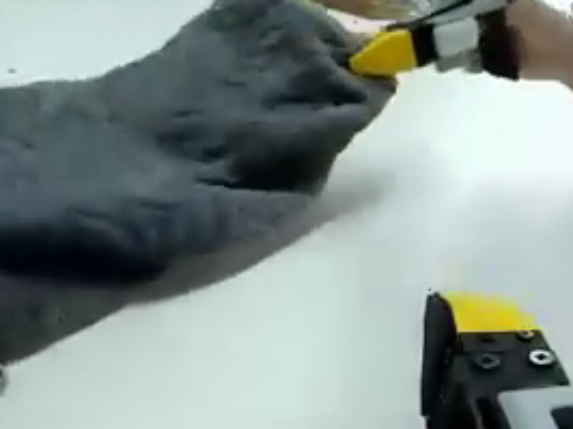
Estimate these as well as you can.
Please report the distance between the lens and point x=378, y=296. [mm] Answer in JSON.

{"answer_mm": 249}

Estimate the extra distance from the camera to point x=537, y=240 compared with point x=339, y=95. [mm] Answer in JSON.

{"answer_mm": 45}

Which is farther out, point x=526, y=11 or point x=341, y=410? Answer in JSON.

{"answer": "point x=526, y=11"}

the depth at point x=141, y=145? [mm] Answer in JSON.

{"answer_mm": 257}

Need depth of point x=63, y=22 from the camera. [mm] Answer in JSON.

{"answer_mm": 615}

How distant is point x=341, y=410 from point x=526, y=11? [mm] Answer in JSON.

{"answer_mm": 304}

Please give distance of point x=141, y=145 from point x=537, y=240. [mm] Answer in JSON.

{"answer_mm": 311}

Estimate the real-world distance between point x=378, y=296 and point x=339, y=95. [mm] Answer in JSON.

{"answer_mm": 128}

